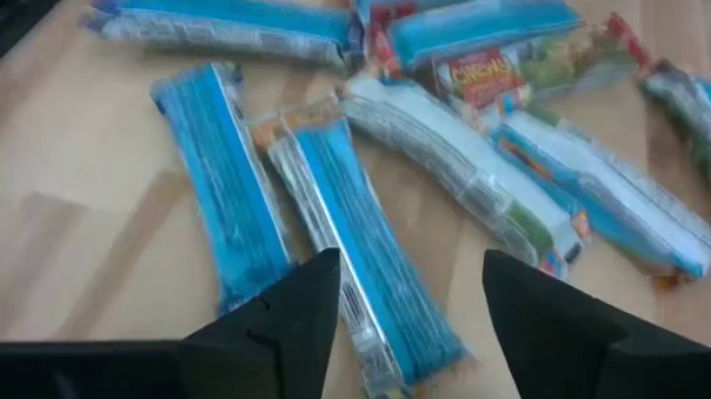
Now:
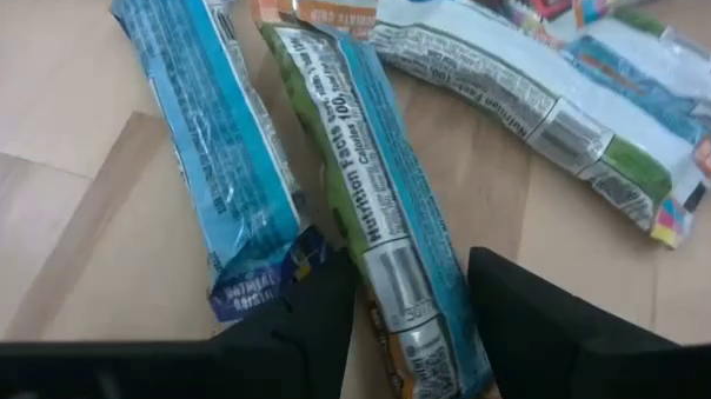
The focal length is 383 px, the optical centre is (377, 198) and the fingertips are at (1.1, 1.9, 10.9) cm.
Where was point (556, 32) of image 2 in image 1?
[484, 118]
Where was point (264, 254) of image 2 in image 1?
[260, 279]
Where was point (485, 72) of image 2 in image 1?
[429, 144]
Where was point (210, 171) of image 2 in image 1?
[222, 218]
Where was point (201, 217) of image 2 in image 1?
[214, 250]
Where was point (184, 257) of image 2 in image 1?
[198, 279]
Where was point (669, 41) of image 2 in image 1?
[562, 130]
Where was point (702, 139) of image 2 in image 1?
[577, 211]
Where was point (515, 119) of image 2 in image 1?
[447, 180]
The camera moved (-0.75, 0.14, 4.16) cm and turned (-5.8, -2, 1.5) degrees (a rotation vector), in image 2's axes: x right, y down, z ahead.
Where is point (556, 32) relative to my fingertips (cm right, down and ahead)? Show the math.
Same point in image 1: (484, 118)
Lens distortion: small
With the camera's turn undone = (484, 118) rotated by (5.8, 2, -1.5) degrees = (499, 72)
Disparity in x = 499 - 556 = -57 px
Pixels from centre = 499 - 377 = 122 px
Depth = (focal length · move right - pixels from centre · move ahead) / disparity = (383 · (-0.75) - 122 · 4.16) / (-57) = (-287.25 - 507.52) / (-57) = -794.77 / (-57) = 13.9 cm
Right of the camera = (x - centre x) · depth / focal length = (556 - 377) · 13.9 / 383 = 6.5 cm
Down from the camera = (y - centre y) · depth / focal length = (32 - 198) · 13.9 / 383 = -6.0 cm
From the fingertips = (right, down, depth) - fingertips = (6.5, -6.0, 13.9) - (1.1, 1.9, 10.9) = (5.4, -7.9, 3.0) cm
Would closing now pinch that exact spot? no
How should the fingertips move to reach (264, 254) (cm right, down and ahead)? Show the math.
Same point in image 1: (260, 279)
Lens distortion: small
With the camera's turn undone = (260, 279) rotated by (5.8, 2, -1.5) degrees = (278, 241)
Disparity in x = 278 - 264 = 14 px
Pixels from centre = 278 - 377 = -99 px
Depth = (focal length · move right - pixels from centre · move ahead) / disparity = (383 · (-0.75) - (-99) · 4.16) / 14 = (-287.25 - (-411.84)) / 14 = 124.59 / 14 = 8.9 cm
Right of the camera = (x - centre x) · depth / focal length = (264 - 377) · 8.9 / 383 = -2.6 cm
Down from the camera = (y - centre y) · depth / focal length = (254 - 198) · 8.9 / 383 = 1.3 cm
From the fingertips = (right, down, depth) - fingertips = (-2.6, 1.3, 8.9) - (1.1, 1.9, 10.9) = (-3.7, -0.6, -2.0) cm
Would closing now pinch that exact spot? maybe
